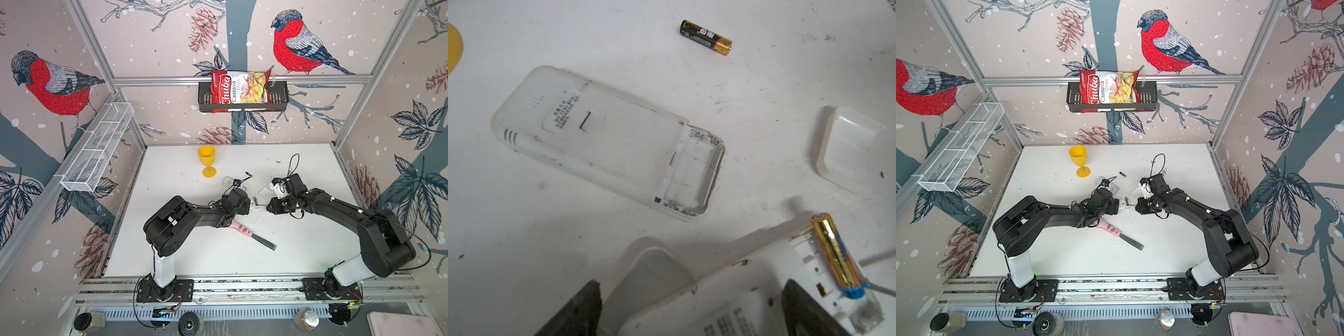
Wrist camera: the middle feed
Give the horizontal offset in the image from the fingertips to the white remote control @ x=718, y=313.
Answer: right by 1.4 centimeters
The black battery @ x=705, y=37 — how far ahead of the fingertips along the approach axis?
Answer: 13.0 centimeters
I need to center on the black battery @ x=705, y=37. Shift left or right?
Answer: right
